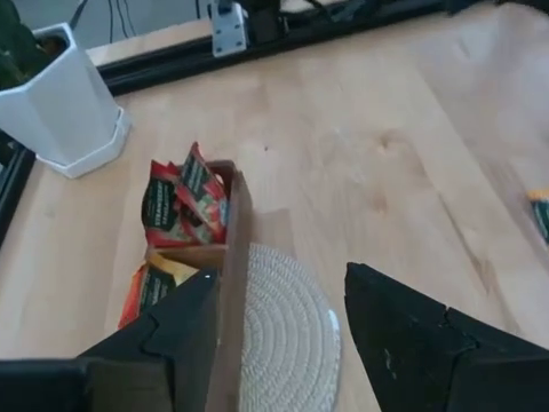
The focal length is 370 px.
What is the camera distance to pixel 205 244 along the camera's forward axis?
0.306m

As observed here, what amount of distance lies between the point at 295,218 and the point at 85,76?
28.3 cm

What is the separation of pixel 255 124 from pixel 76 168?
234 mm

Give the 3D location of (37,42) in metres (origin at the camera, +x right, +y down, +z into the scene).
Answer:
(-0.262, -0.180, 0.387)

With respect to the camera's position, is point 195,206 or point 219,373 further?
point 195,206

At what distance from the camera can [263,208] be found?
0.381 meters

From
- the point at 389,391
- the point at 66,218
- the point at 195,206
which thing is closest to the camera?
the point at 389,391

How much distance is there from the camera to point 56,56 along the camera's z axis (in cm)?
40.1

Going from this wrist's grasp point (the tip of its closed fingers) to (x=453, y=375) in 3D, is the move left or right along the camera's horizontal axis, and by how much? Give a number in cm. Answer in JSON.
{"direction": "right", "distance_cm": 2.7}

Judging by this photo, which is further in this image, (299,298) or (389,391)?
(299,298)

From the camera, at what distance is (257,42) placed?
53.7cm

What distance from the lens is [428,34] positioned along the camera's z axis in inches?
19.85

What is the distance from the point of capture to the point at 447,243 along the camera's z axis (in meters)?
0.326

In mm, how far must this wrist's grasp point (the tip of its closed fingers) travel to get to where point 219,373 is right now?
169

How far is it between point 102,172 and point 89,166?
1.7 cm

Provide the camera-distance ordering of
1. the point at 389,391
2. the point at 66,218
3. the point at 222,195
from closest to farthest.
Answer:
the point at 389,391, the point at 222,195, the point at 66,218

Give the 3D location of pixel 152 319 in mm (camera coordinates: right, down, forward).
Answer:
(-24, 22, 70)

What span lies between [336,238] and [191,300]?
278 mm

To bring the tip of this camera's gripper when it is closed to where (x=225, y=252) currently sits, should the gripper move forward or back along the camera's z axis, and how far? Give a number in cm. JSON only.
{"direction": "forward", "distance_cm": 18.7}

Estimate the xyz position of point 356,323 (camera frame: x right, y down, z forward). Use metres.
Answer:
(0.021, 0.030, 0.097)

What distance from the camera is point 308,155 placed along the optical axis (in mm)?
415

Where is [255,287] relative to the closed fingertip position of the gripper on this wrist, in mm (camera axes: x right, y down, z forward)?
(-18, 52, 218)

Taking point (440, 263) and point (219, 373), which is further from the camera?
point (440, 263)

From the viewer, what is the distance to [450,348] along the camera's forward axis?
0.203 feet

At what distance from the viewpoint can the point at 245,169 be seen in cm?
41.9

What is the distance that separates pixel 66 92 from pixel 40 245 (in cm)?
17.6

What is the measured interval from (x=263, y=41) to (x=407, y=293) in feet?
1.710
